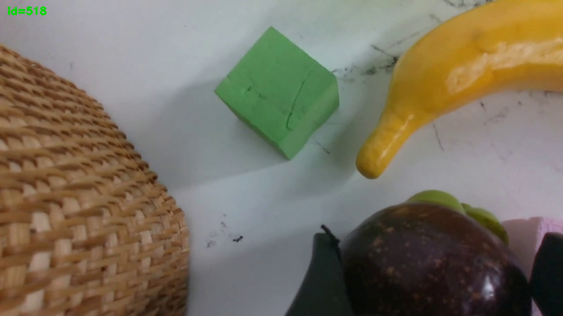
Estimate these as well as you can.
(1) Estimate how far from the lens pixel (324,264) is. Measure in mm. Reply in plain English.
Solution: Pixel (324,264) appears at a camera distance of 97 millimeters.
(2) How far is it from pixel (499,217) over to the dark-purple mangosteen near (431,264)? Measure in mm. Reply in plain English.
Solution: The actual distance between pixel (499,217) and the dark-purple mangosteen near (431,264) is close to 90 millimeters.
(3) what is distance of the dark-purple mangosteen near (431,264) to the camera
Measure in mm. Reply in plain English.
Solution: The dark-purple mangosteen near (431,264) appears at a camera distance of 96 millimeters.
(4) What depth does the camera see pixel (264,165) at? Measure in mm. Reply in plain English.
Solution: Looking through the camera, pixel (264,165) is about 182 millimeters away.
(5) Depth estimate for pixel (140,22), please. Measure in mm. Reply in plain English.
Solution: The distance between the lens and pixel (140,22) is 212 millimeters.
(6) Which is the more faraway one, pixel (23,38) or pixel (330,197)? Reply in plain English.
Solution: Of pixel (23,38) and pixel (330,197), the camera is farther from pixel (23,38).
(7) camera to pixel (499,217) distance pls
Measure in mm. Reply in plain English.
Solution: The picture puts pixel (499,217) at a depth of 167 millimeters.
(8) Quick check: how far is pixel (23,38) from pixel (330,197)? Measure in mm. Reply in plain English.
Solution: Measured in 3D, the distance from pixel (23,38) to pixel (330,197) is 189 millimeters.
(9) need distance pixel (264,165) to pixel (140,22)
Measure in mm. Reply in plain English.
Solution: From pixel (264,165) to pixel (140,22) it is 106 millimeters.
